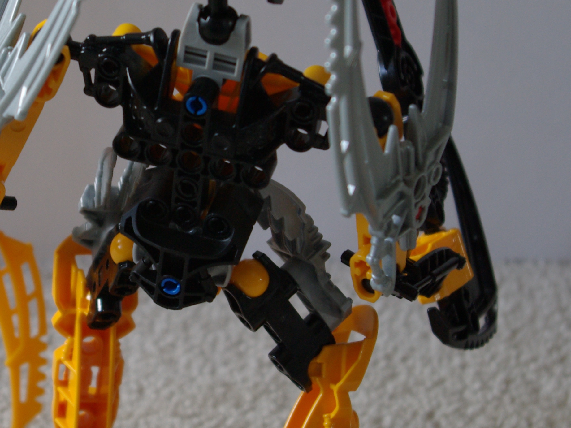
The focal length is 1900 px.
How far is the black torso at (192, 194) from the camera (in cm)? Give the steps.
Edges: (178, 29), (178, 308)
Physical size ≈ 6.8 cm
Size in pixels = 308 - 29 = 279 px
Distance from the camera = focal length · physical size / size in pixels = 1900 · 6.8 / 279 = 46.3 cm
